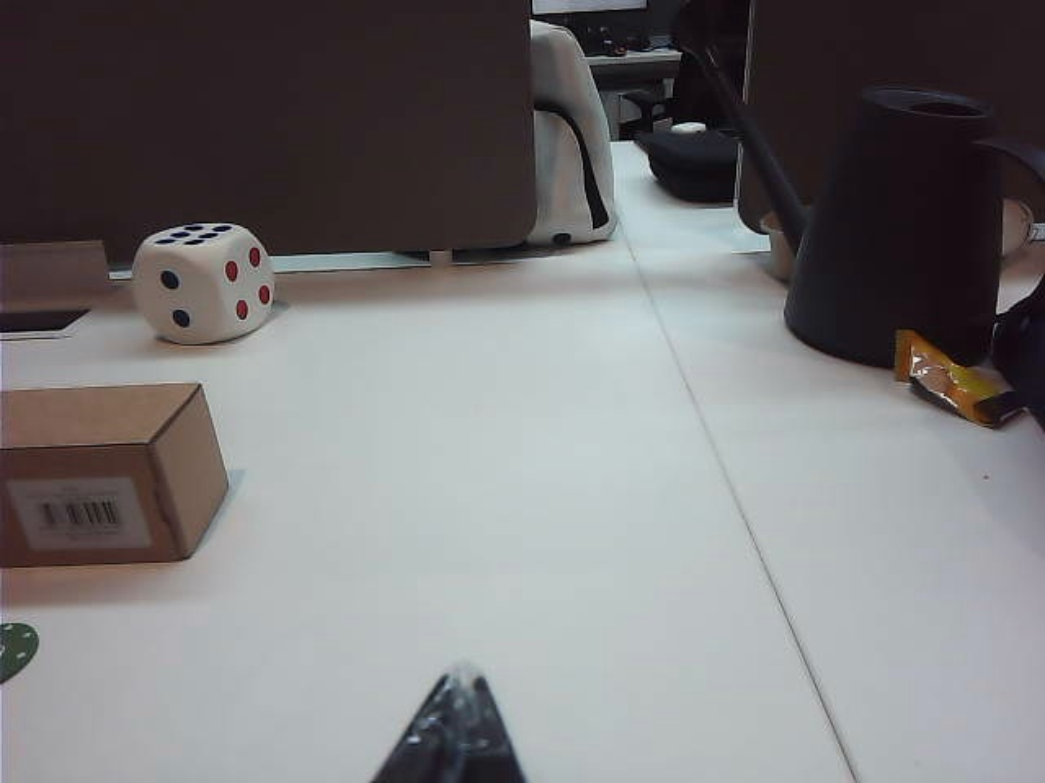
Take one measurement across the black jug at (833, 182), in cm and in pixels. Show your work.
True size ≈ 17.3 cm
Endpoints: (786, 321), (864, 91)
Apparent size = sqrt((864 - 786)^2 + (321 - 91)^2) = 243 px
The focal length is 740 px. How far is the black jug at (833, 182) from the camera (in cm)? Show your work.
Depth = focal length * true size / apparent size = 740 * 17.3 / 243 = 52.7 cm
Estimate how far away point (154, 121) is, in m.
0.69
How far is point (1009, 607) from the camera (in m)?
0.32
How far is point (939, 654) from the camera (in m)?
0.30
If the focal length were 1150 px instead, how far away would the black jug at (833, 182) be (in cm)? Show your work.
Depth = focal length * true size / apparent size = 1150 * 17.3 / 243 = 81.9 cm
